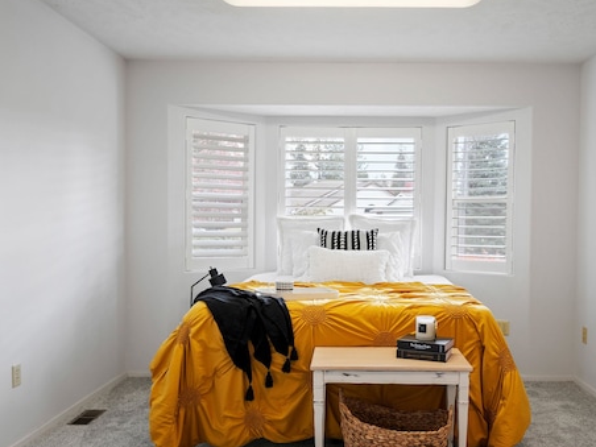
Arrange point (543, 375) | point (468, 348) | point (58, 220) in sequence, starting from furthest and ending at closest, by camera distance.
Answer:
point (543, 375) → point (58, 220) → point (468, 348)

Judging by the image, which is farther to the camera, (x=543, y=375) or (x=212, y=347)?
(x=543, y=375)

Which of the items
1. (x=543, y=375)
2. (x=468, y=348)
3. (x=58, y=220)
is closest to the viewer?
(x=468, y=348)

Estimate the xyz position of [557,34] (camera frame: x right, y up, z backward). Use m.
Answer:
(1.66, 1.21, -3.32)

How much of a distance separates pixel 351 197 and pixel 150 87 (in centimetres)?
179

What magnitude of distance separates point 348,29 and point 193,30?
99cm

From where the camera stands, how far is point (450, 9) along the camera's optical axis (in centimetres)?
302

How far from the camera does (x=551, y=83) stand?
12.9 ft

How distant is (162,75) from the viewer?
13.8 ft

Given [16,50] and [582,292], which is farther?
[582,292]

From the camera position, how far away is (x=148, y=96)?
166 inches

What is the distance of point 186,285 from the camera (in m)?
4.26

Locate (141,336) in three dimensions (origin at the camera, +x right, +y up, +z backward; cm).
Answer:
(-119, -88, -420)

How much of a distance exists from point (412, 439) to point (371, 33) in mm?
2487

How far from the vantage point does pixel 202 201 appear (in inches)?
171

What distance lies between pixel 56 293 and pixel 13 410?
0.68m

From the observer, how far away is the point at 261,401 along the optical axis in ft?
8.68

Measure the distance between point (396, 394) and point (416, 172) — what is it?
2.32 meters

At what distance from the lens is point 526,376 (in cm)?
392

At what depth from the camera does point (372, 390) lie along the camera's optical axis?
105 inches

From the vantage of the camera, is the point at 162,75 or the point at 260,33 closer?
the point at 260,33

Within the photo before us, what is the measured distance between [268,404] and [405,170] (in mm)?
2538

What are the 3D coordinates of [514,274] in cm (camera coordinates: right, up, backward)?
(168, -40, -399)
